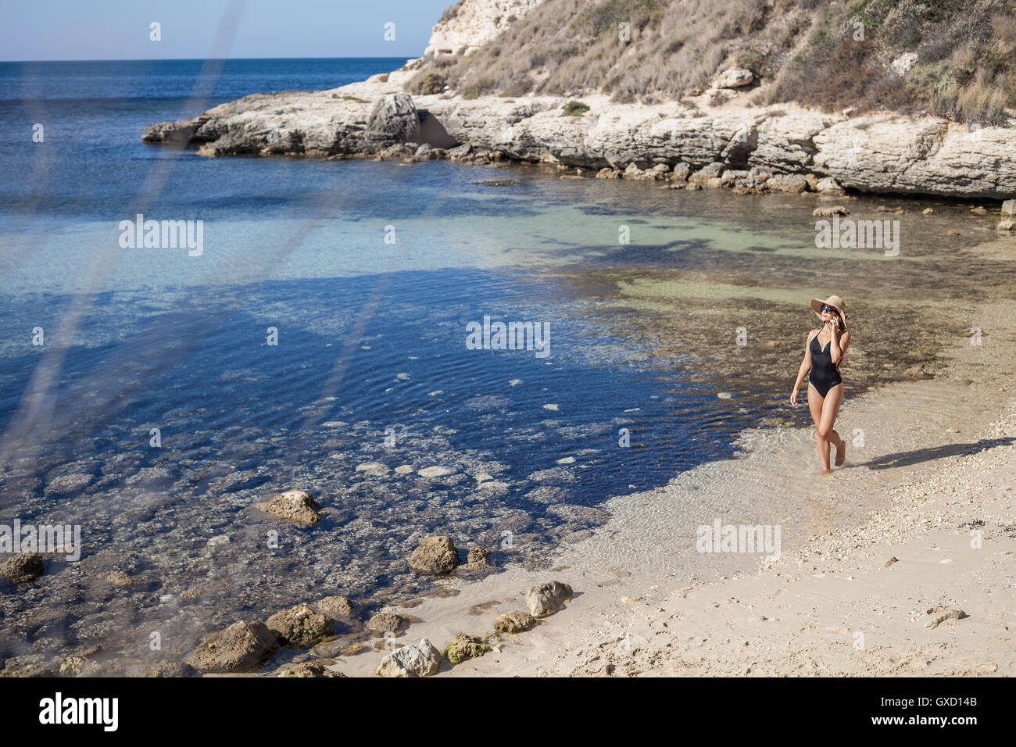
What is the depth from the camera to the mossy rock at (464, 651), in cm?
599.2
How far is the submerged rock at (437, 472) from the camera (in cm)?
933.6
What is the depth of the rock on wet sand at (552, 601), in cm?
662.9
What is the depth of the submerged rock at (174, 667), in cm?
589.8
